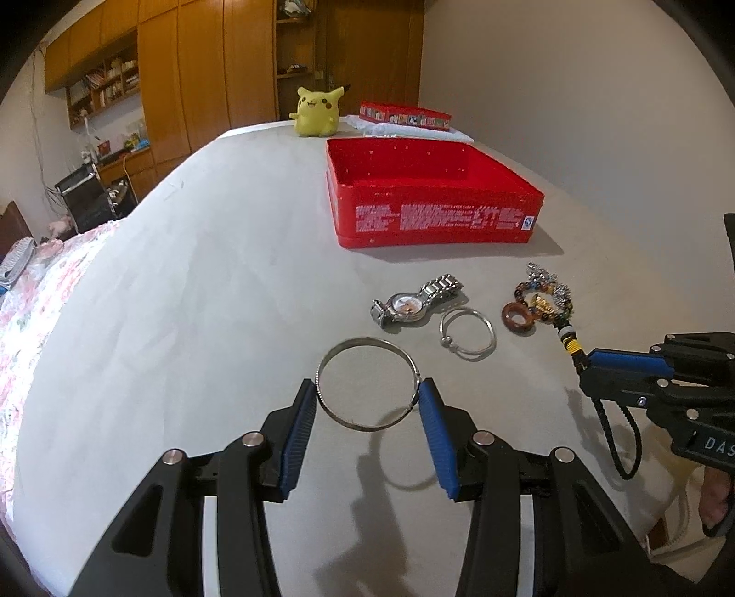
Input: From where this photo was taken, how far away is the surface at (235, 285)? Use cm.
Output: In camera coordinates, the surface at (235, 285) has a depth of 23.9 cm.
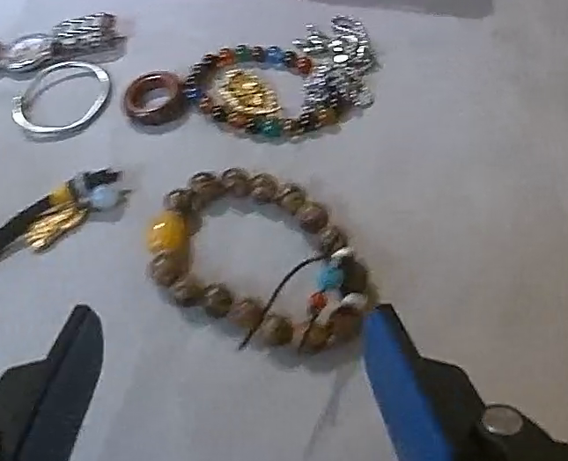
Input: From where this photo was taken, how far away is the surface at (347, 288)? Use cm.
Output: In camera coordinates, the surface at (347, 288) has a depth of 18.0 cm.
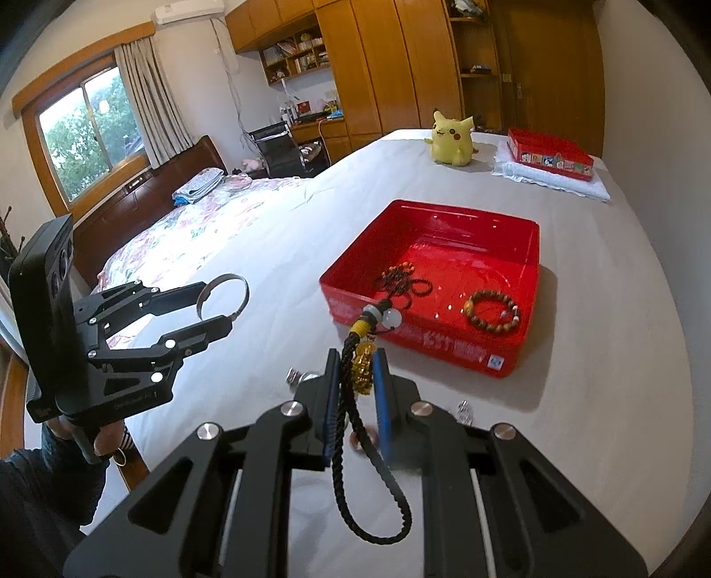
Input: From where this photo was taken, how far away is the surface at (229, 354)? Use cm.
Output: In camera coordinates, the surface at (229, 354) has a depth of 36.7 cm.
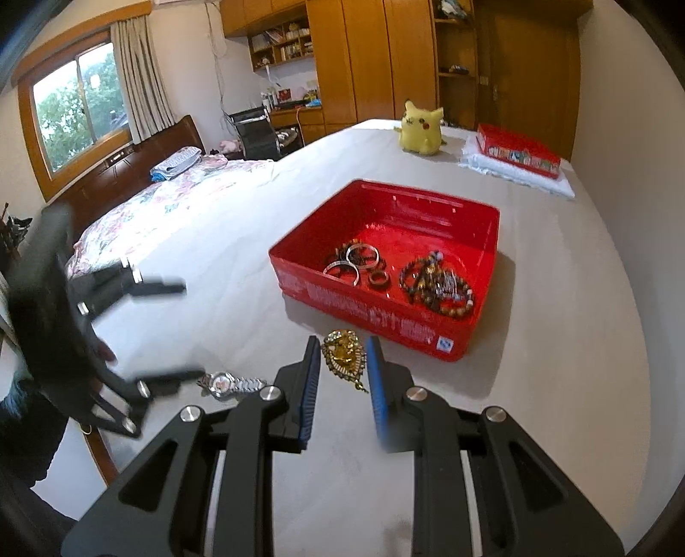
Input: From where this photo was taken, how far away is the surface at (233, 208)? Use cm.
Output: In camera coordinates, the surface at (233, 208) has a depth of 56.2 cm.
